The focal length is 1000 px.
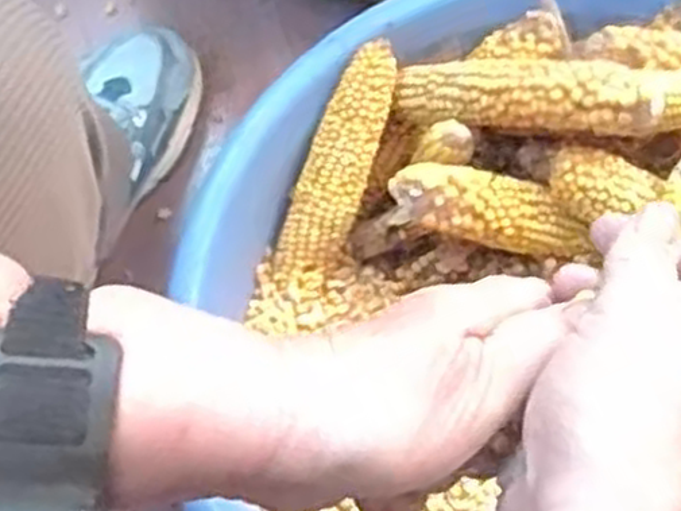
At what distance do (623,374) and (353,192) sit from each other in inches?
14.32

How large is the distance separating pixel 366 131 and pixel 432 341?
13.51 inches

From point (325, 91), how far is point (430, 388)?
0.373 metres

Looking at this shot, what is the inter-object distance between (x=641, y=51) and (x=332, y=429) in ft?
1.295

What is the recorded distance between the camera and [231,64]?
81.2cm

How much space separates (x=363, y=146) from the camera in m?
0.616

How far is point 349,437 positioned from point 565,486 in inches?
2.32

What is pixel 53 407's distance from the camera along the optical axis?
0.823 feet

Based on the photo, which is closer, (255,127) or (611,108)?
(611,108)

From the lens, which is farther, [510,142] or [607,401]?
[510,142]

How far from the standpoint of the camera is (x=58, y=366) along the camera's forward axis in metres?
0.255

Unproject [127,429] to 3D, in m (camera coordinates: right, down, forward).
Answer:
(-0.054, 0.044, 0.256)

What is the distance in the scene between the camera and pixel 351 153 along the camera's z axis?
0.617m

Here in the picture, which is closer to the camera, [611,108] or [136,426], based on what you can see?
[136,426]

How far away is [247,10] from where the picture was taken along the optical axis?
2.710 feet

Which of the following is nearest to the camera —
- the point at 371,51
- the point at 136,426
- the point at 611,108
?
the point at 136,426

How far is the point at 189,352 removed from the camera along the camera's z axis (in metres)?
0.272

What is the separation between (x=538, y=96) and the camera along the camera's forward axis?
560 mm

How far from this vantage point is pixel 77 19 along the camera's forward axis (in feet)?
2.701

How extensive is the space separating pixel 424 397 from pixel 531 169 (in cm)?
35.9

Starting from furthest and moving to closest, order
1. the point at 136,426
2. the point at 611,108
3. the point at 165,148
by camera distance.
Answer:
the point at 165,148 → the point at 611,108 → the point at 136,426

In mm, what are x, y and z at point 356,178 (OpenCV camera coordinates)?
(10, -48, 623)

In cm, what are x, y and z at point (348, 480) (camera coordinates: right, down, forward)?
(0.2, 6.3, 28.0)
